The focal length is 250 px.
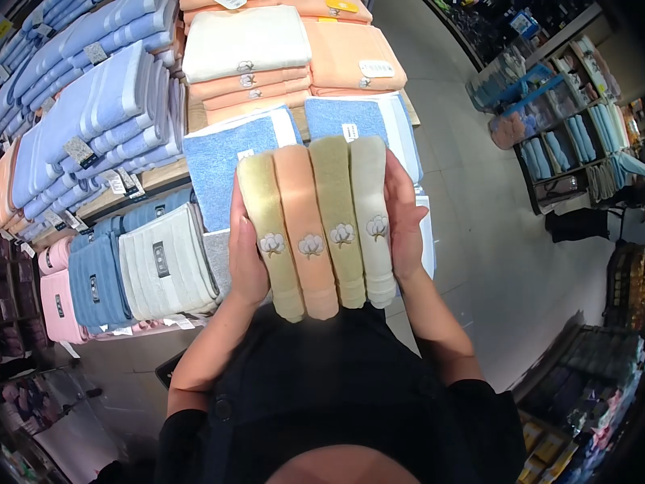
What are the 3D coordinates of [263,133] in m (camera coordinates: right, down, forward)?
(-0.091, -0.170, 0.353)

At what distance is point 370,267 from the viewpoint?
25.4cm

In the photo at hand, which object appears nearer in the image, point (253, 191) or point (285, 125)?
point (253, 191)

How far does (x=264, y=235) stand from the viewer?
232 mm

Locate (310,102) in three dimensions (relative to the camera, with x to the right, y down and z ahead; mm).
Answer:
(-18, -229, 363)

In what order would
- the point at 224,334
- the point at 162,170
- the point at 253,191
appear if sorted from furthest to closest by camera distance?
the point at 162,170, the point at 224,334, the point at 253,191

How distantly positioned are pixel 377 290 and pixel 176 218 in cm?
33.9

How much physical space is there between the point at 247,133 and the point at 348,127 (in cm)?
16.2

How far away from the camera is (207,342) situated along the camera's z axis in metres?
0.269

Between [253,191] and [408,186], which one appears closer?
[253,191]

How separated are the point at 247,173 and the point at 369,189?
0.371 feet

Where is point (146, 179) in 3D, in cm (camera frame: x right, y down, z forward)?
(-31.3, -11.2, 35.1)

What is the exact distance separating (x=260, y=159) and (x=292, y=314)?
170 millimetres

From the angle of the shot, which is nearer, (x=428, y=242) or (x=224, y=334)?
(x=224, y=334)

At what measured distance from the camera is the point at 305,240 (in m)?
0.238

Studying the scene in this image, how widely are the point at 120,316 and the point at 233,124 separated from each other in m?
0.403

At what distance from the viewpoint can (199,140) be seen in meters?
0.337

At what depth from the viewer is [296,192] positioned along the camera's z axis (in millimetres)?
226

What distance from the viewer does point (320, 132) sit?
0.363 metres

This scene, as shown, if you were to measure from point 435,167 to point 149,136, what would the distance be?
177.4 cm

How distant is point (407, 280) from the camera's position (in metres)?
0.276

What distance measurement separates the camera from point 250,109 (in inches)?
14.09

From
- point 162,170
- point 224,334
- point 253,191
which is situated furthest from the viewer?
point 162,170
